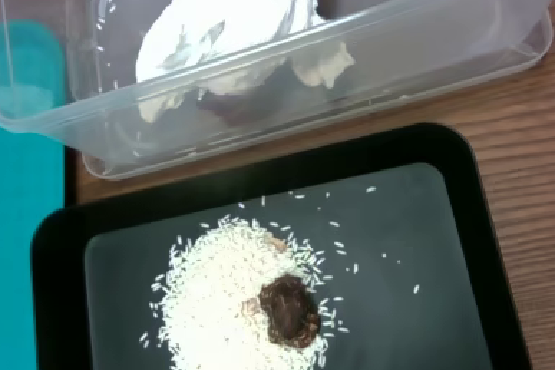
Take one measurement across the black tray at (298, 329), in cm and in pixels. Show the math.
Physical size ≈ 27.2 cm
Edges: (44, 369), (509, 296)
Apparent size = sqrt((509 - 44)^2 + (369 - 296)^2) = 471 px
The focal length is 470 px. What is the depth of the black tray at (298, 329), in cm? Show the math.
Depth = focal length * physical size / apparent size = 470 * 27.2 / 471 = 27.1 cm
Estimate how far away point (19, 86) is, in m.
0.26
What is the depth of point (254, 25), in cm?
27.7
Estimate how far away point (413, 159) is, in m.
0.29
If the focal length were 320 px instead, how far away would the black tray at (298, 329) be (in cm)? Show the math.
Depth = focal length * physical size / apparent size = 320 * 27.2 / 471 = 18.5 cm
